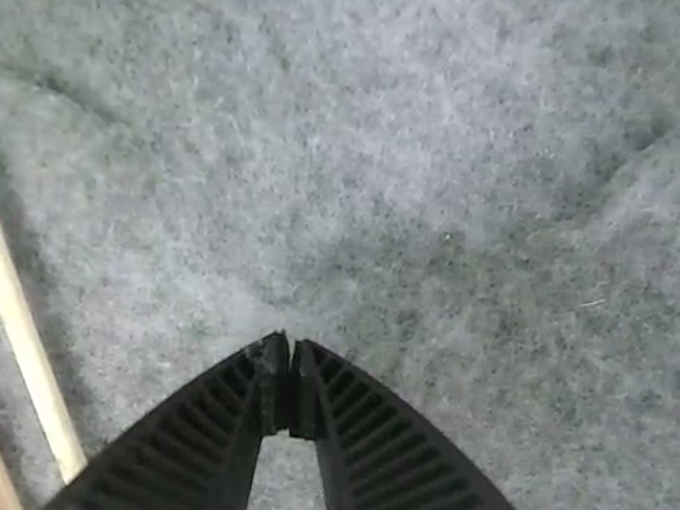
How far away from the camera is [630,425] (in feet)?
0.494

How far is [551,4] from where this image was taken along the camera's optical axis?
13.8cm

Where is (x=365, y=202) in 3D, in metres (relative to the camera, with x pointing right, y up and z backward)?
(0.006, 0.012, -0.141)

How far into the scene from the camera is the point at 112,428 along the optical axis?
14.3 centimetres

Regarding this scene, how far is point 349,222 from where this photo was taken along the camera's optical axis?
0.462 ft

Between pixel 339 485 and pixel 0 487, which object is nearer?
pixel 339 485

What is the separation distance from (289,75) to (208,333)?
0.196 ft

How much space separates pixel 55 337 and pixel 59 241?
0.022 m

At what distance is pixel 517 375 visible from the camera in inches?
5.79

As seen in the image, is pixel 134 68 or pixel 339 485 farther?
pixel 134 68

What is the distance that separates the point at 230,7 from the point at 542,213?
82 mm

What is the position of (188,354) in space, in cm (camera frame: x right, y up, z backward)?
(-3.4, -2.3, -14.2)

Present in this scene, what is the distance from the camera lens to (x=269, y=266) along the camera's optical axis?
14.0 cm

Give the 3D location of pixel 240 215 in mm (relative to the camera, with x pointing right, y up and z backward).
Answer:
(-22, 9, -139)

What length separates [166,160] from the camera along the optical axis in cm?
13.6

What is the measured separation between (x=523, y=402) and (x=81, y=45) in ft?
0.414

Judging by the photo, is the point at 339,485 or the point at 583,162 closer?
the point at 339,485

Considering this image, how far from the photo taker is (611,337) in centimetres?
14.7

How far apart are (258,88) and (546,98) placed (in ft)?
0.210

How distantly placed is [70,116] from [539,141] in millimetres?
102

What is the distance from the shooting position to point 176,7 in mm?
133
